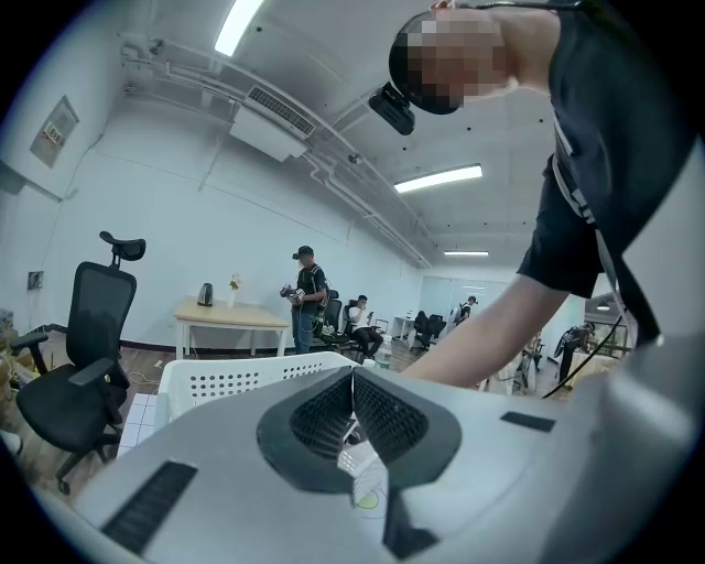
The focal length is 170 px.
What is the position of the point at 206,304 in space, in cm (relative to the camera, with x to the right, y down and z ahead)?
(-146.5, 21.8, 135.9)

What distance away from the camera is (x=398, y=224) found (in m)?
4.18

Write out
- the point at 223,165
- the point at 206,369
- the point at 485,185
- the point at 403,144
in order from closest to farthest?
1. the point at 206,369
2. the point at 223,165
3. the point at 403,144
4. the point at 485,185

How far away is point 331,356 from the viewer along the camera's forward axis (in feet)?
1.33

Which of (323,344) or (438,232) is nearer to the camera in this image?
(323,344)

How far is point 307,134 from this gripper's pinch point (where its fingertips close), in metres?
2.49

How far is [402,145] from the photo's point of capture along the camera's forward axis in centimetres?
226.2

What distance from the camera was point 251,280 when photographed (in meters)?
2.19

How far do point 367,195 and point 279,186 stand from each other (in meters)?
1.80

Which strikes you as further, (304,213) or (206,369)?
(304,213)

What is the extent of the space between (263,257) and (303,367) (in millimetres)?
2347

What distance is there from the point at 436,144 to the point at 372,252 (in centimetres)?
263.0

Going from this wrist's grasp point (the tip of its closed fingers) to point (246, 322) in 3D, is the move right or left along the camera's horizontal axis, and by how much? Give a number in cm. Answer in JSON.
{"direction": "left", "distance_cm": 93.7}

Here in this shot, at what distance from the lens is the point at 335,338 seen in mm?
2568

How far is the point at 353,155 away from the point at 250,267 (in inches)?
81.62

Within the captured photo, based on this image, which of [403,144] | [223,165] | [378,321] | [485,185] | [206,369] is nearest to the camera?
[206,369]

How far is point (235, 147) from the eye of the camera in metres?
1.71

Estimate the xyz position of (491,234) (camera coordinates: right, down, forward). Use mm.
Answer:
(3892, -1366, 3747)

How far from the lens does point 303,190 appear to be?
264.5 centimetres

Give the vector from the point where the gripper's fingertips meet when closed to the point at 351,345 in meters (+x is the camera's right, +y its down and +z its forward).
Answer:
(-0.011, 1.196, 3.098)

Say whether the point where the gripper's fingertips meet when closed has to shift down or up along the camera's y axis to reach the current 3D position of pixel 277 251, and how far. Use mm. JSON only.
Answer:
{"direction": "up", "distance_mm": 540}

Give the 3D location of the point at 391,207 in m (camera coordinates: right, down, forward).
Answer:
(0.997, -1.907, 3.937)

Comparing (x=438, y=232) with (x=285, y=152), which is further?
(x=438, y=232)

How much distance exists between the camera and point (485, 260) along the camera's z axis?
4.59m

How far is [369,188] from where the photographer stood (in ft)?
10.35

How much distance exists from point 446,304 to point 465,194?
3444 millimetres

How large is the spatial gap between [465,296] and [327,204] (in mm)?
4862
